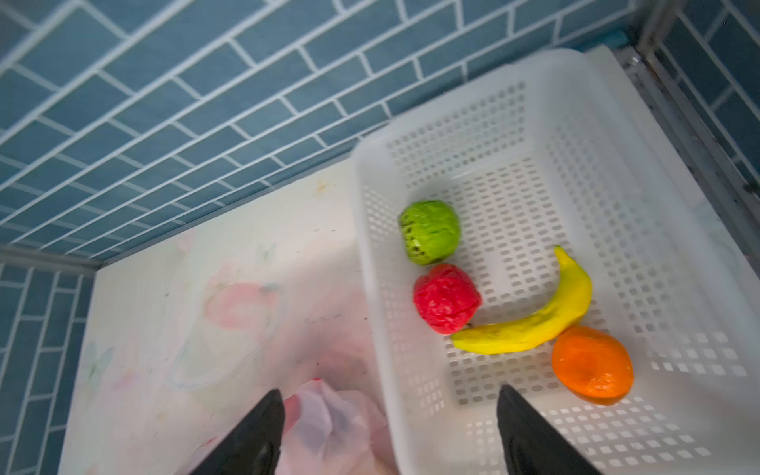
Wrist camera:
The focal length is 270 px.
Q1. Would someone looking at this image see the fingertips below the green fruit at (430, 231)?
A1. Yes.

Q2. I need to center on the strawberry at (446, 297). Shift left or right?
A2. Easy: right.

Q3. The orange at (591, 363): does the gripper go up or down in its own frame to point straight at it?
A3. In the tool frame, the vertical direction toward the orange at (591, 363) is down.

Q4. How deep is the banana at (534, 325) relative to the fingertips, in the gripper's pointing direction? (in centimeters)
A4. 15 cm.

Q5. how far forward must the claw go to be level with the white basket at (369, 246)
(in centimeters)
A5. Around 20 cm forward.

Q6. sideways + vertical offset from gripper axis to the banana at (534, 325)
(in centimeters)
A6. In the end effector's frame, pointing the fingers straight at the banana at (534, 325) calls for a shift of 16 cm to the right and 11 cm down.

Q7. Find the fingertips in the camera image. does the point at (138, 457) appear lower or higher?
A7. The point at (138, 457) is lower in the camera image.

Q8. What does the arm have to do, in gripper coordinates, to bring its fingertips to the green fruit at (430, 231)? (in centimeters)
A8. Measured from the fingertips in the gripper's frame, the green fruit at (430, 231) lies 5 cm to the right, 4 cm down and 22 cm forward.

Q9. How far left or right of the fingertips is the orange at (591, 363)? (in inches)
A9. About 7 in to the right.

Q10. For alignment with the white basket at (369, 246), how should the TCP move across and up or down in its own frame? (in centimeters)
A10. Move the gripper 2 cm to the left and 5 cm down.

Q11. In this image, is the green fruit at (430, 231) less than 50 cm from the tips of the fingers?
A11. Yes.

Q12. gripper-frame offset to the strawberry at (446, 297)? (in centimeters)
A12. In the gripper's frame, the offset from the fingertips to the strawberry at (446, 297) is 7 cm to the right, 8 cm down and 17 cm forward.

